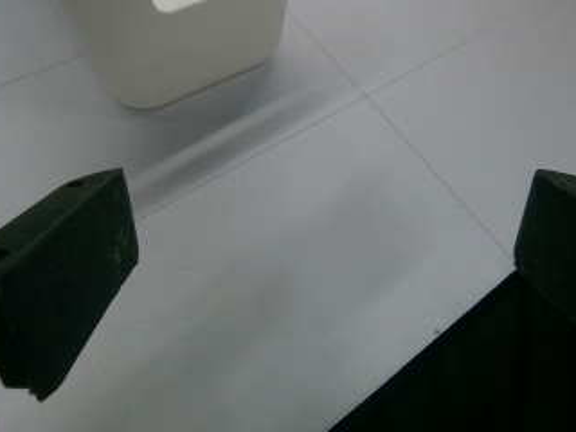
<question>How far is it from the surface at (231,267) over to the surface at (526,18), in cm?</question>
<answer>23.3 centimeters.</answer>
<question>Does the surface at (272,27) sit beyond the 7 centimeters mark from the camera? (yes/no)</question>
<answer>Yes.</answer>
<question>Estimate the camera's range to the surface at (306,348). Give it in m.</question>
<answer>0.147 meters.</answer>
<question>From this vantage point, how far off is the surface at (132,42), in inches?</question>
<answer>5.6 inches.</answer>
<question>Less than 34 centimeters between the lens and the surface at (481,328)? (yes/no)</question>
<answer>Yes.</answer>
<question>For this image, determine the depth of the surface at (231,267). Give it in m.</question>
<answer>0.158 meters.</answer>
